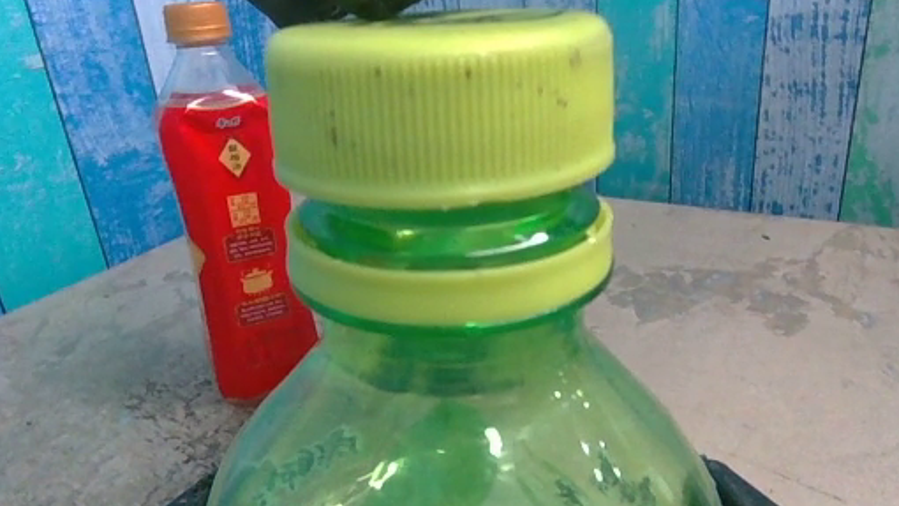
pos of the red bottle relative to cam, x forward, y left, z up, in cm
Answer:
(36.7, 11.9, 0.0)
